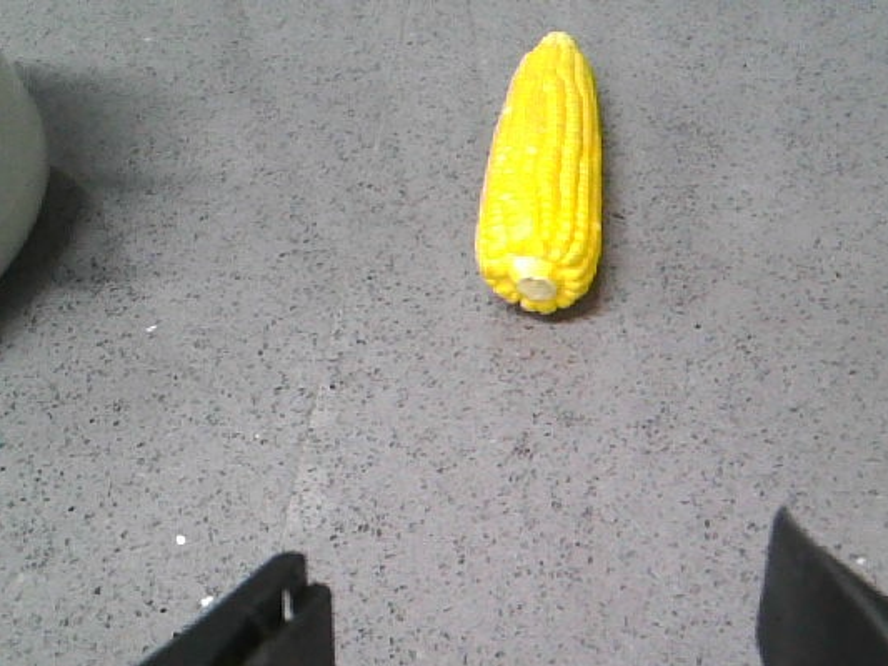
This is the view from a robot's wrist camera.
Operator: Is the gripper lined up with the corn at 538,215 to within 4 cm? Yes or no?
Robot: yes
